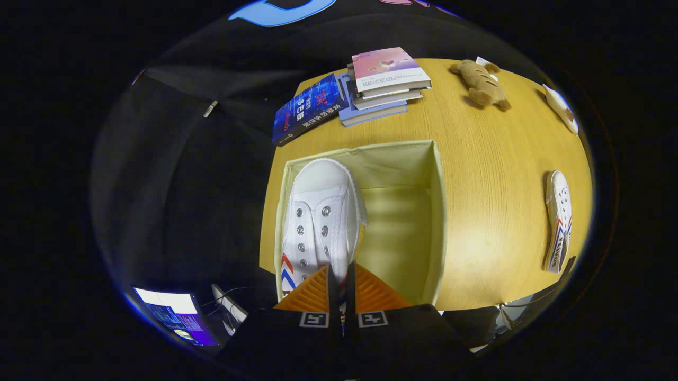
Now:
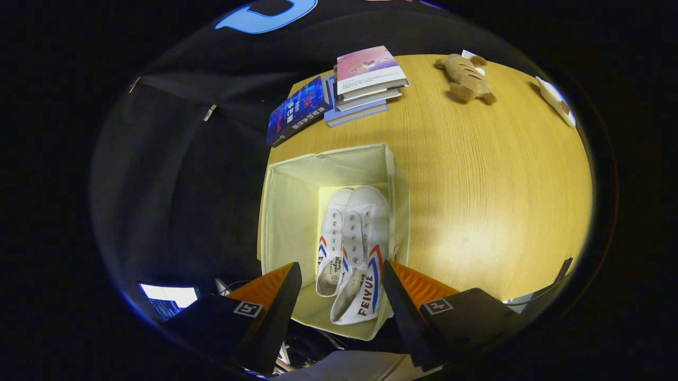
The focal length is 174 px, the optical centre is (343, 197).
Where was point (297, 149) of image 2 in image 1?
[307, 149]
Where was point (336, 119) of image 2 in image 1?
[352, 118]
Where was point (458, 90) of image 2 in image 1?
[478, 95]
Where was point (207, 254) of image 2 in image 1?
[204, 259]
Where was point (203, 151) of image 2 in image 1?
[202, 149]
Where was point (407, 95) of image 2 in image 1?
[425, 98]
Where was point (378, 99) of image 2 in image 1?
[399, 99]
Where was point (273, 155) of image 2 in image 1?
[279, 155]
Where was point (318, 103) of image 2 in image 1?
[333, 100]
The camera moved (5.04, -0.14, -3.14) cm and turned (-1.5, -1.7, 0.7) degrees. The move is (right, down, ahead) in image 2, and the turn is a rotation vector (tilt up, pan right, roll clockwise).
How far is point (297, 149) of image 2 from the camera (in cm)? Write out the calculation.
Match in image 1: (307, 149)
Lens distortion: too large to triangulate
Estimated depth ≈ 48.7 cm
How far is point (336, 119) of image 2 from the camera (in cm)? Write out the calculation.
Match in image 1: (352, 118)
Lens distortion: too large to triangulate
Estimated depth ≈ 40.0 cm
